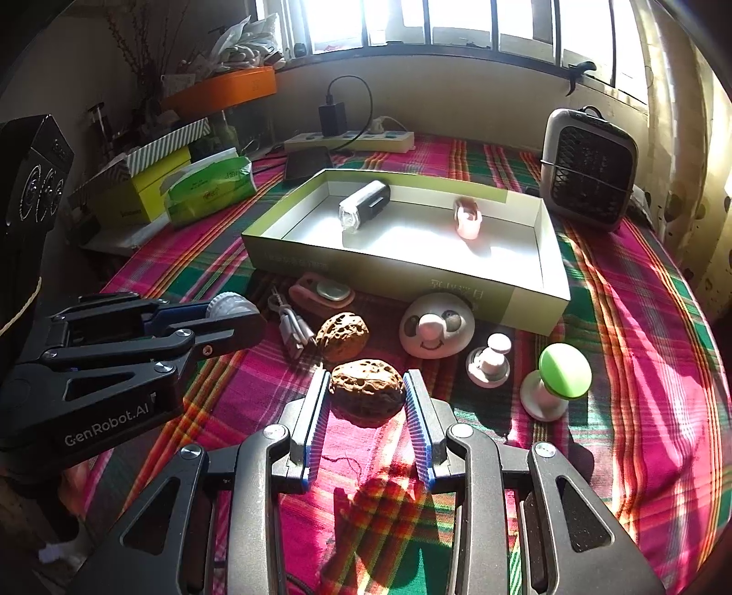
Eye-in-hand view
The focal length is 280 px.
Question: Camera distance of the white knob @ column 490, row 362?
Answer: 5.3 in.

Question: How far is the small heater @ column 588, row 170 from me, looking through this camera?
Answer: 8.1 in.

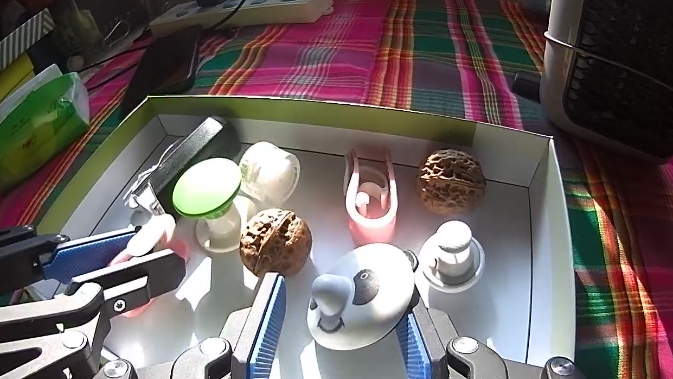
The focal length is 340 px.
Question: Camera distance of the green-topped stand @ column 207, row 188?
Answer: 5.4 in.

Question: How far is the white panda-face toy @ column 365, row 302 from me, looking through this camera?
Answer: 3.7 in.

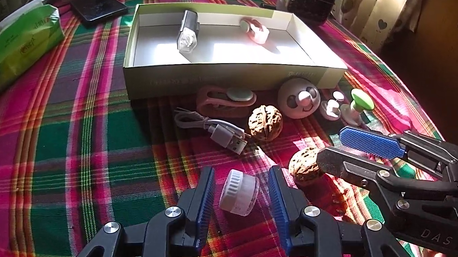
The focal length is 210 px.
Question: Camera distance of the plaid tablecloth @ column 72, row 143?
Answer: 5.1 in.

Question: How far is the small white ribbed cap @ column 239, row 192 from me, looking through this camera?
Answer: 4.6 in.

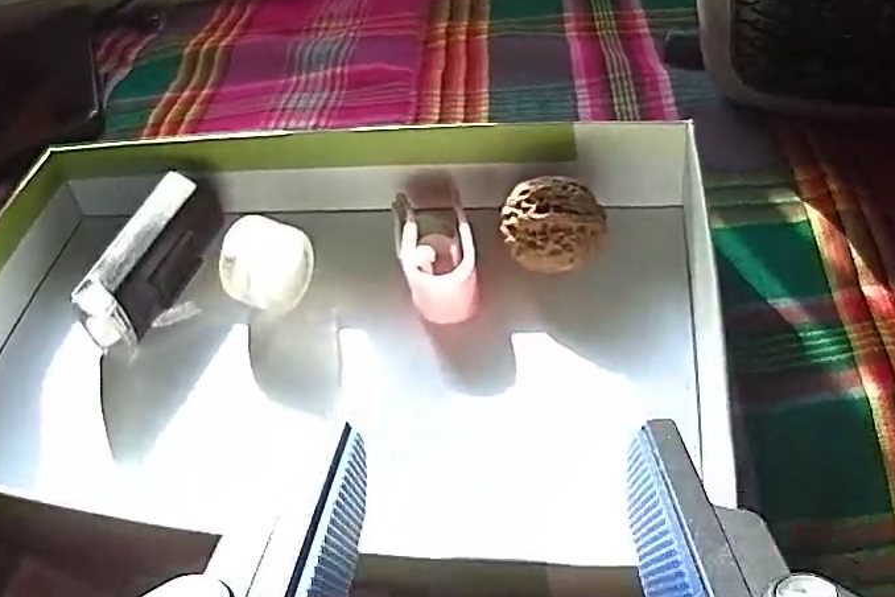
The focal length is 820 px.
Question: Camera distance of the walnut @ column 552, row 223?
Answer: 9.4 in.

